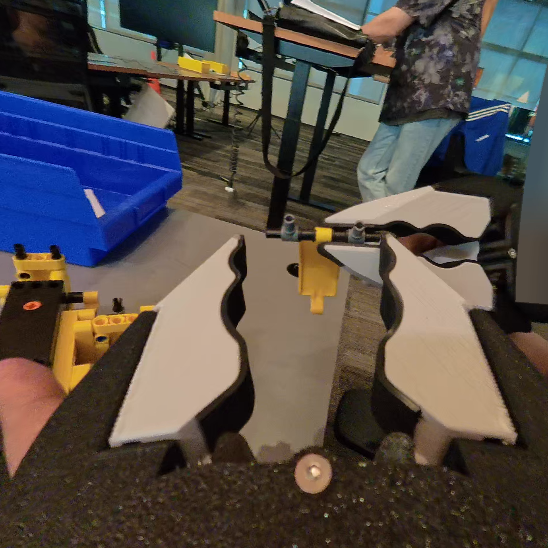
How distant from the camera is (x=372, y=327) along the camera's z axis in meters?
1.489

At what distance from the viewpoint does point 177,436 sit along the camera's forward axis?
6.5cm

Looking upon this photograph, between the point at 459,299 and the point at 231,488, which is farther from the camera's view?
the point at 459,299

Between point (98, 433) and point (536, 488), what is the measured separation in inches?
3.11

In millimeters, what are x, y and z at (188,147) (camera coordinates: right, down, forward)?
(-876, -1355, 3548)

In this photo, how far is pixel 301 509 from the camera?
48mm

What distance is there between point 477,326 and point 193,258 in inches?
13.39

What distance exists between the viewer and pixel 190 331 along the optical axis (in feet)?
0.288

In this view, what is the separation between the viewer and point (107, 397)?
73 millimetres

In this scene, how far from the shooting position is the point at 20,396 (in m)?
0.132

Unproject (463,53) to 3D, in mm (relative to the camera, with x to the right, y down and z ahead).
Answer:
(833, -962, 1280)

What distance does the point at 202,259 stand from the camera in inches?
15.33

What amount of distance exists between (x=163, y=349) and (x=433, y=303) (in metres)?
0.075

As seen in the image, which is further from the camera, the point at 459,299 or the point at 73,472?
the point at 459,299

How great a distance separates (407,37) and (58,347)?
5.992ft

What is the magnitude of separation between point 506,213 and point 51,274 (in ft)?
0.905

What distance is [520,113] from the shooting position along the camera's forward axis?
14.329ft

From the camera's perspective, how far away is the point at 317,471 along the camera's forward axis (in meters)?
0.053

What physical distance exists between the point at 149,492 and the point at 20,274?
8.30 inches

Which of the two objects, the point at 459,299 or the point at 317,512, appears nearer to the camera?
the point at 317,512

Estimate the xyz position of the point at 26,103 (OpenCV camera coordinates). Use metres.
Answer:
(-0.312, -0.219, 0.456)
